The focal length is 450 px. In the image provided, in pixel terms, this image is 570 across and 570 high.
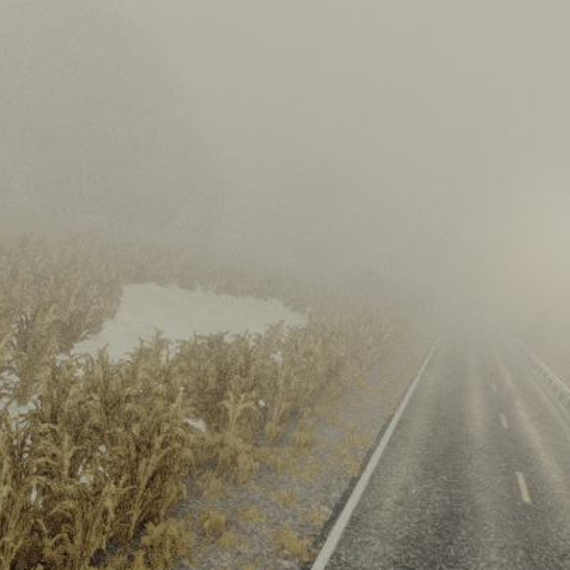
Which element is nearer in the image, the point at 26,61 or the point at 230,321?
the point at 230,321

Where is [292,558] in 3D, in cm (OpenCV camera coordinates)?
(10, 414, 638)

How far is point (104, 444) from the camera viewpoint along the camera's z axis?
292 inches

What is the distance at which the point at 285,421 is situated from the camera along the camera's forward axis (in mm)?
11531

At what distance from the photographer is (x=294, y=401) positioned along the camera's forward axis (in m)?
12.5

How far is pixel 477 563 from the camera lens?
21.8ft

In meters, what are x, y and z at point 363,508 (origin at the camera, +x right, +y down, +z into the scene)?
(1.46, 4.19, 7.82)

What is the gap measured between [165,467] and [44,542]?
1.56 meters

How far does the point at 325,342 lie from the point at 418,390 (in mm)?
4882

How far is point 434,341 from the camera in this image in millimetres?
32999

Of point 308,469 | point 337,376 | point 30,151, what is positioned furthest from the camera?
point 30,151

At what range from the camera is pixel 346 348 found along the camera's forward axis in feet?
69.5

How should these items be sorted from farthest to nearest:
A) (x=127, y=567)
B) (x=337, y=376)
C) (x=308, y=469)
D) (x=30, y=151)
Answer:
1. (x=30, y=151)
2. (x=337, y=376)
3. (x=308, y=469)
4. (x=127, y=567)

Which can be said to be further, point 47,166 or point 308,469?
point 47,166

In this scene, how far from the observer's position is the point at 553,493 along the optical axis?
1000 centimetres

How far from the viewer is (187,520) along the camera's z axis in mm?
6863

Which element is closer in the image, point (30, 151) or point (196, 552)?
point (196, 552)

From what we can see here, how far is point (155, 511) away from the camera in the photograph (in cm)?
660

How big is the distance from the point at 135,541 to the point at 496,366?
2641 centimetres
